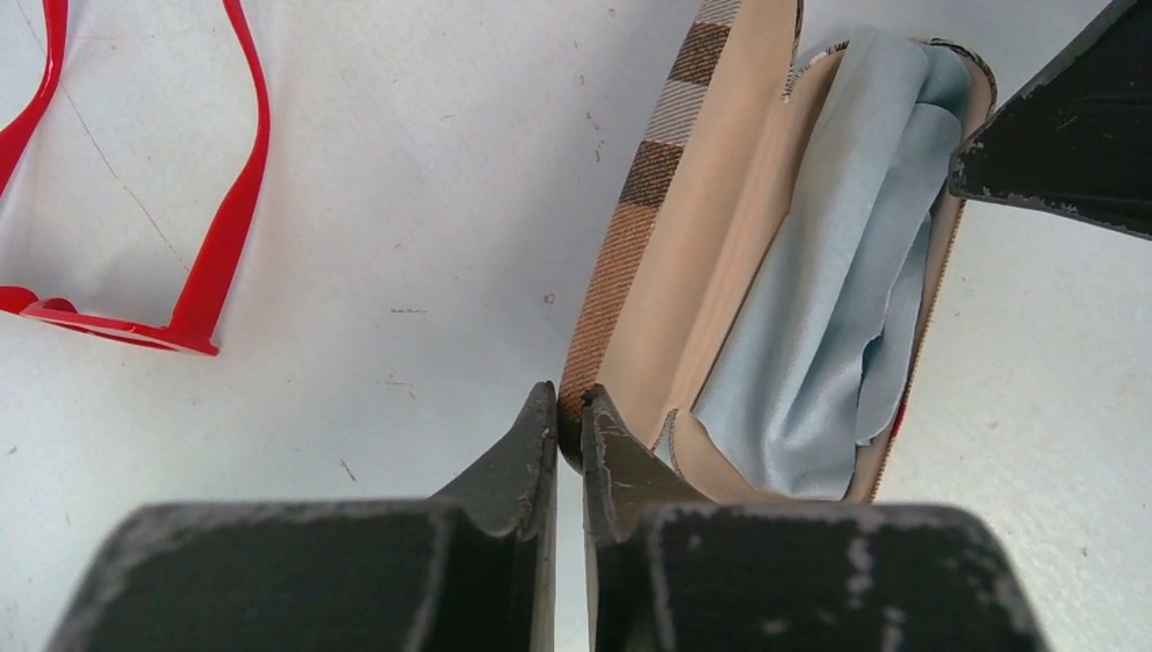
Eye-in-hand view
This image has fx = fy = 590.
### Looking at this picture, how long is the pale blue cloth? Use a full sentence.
Judging from the image, the pale blue cloth is about 5.9in long.

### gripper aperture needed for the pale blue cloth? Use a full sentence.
The pale blue cloth measures 2.0in across.

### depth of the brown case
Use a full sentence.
The distance between the lens and the brown case is 6.3in.

